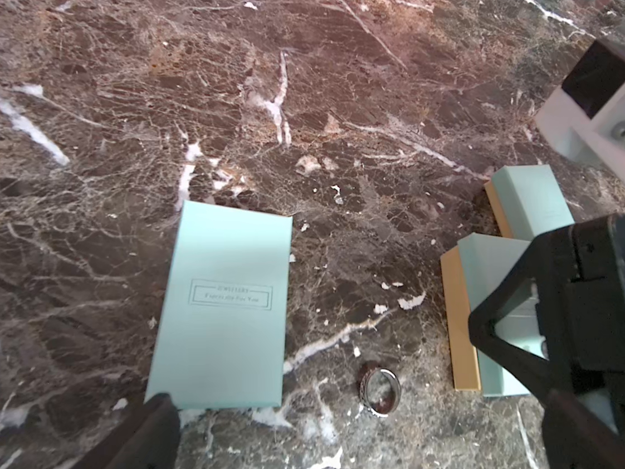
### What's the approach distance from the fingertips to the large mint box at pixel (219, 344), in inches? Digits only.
2.0

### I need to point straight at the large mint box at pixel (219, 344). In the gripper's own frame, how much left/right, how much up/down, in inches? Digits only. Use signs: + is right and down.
[-2.2, 1.3]

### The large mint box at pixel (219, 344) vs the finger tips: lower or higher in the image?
higher

